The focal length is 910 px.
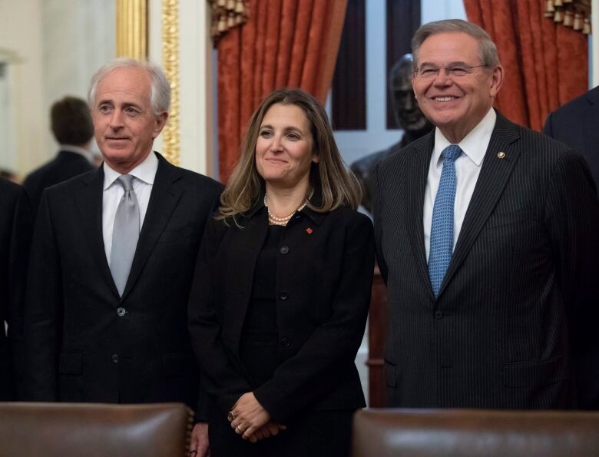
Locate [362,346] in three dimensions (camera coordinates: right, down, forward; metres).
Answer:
(0.49, 0.93, 7.12)

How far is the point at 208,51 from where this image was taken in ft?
16.9

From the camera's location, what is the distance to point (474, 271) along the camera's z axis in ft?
8.53

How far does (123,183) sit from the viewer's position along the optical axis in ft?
9.78

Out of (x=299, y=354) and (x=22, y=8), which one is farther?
(x=22, y=8)

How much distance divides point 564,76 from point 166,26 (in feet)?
7.26

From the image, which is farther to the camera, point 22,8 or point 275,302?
point 22,8

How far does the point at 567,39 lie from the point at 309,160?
2.57m

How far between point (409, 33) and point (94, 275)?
5.09 metres

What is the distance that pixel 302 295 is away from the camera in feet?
8.84

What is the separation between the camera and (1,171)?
544 cm

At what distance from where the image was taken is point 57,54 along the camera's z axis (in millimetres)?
5465

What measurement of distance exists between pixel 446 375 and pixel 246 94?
2.90 metres

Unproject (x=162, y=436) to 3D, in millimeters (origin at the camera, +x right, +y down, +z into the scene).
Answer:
(-291, 441, 1919)

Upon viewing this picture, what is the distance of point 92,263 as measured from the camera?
285 cm

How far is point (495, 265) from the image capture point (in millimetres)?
2588

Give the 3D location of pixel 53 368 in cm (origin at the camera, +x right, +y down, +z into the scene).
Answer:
(-78, 44, 288)

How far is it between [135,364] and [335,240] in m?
0.74

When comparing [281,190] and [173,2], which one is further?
[173,2]

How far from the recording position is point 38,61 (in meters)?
5.49

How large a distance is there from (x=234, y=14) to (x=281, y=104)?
96.3 inches
